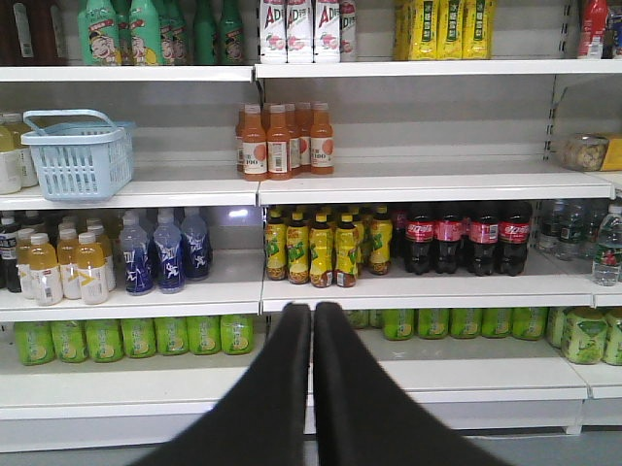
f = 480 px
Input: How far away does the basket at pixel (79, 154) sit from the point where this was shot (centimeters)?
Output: 105.9 cm
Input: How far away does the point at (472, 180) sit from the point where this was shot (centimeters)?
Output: 126.0 cm
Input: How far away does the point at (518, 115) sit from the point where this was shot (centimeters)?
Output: 146.7 cm
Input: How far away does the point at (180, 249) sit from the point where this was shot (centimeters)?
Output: 130.7 cm
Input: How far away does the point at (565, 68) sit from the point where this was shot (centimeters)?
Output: 108.5 cm
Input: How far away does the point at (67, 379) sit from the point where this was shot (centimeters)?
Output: 135.3 cm
